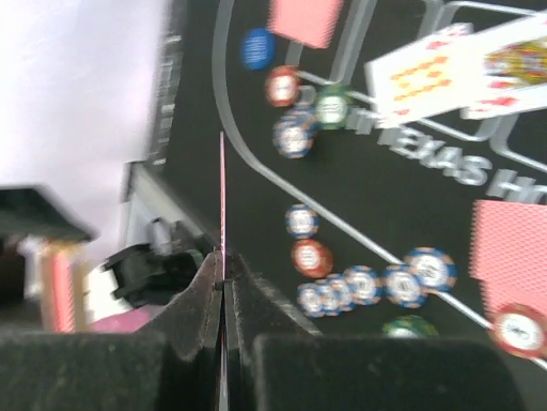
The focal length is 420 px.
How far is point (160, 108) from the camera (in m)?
0.750
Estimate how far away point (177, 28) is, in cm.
67.5
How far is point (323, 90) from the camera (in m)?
0.442
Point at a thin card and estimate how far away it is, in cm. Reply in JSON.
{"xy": [524, 52], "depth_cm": 29.1}
